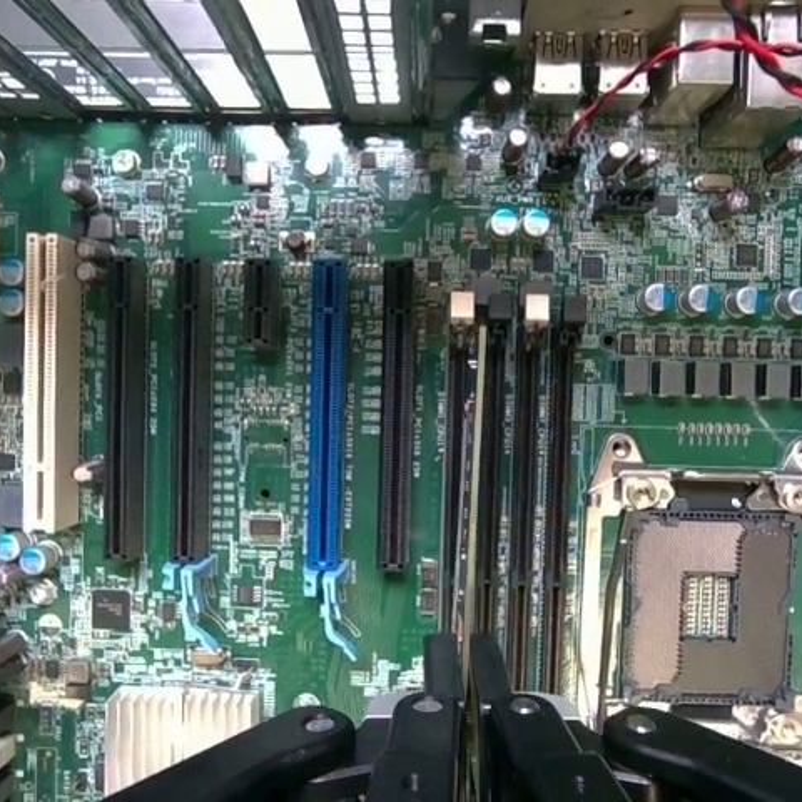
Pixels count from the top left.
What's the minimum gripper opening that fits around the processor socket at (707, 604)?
5 cm.
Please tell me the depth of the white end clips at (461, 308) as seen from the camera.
18 cm.
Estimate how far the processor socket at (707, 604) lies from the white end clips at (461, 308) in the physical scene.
12 cm.
